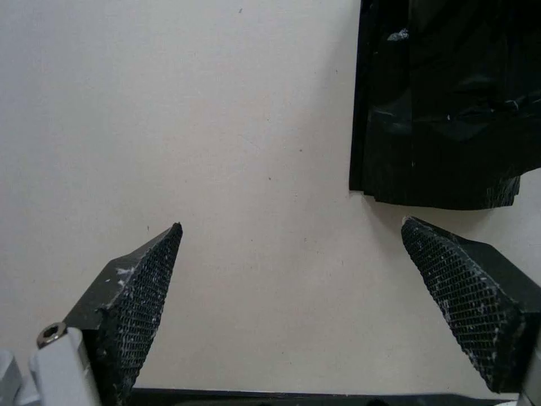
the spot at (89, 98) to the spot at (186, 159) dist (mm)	213
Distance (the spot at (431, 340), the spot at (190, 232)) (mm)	538
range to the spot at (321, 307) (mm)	592
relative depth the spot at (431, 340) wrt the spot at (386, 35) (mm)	120
